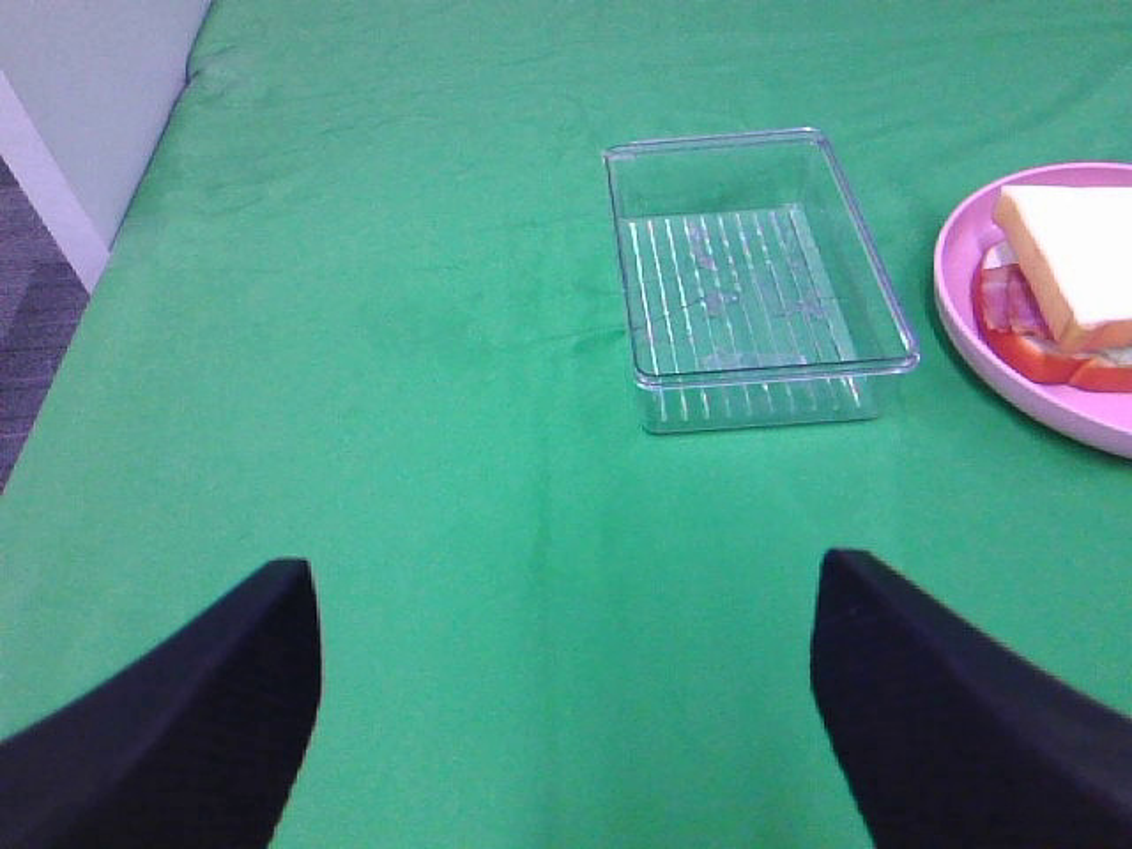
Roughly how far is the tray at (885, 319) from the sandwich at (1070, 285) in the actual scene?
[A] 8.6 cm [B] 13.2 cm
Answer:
[A]
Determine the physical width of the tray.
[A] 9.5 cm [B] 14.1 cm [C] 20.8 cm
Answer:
[B]
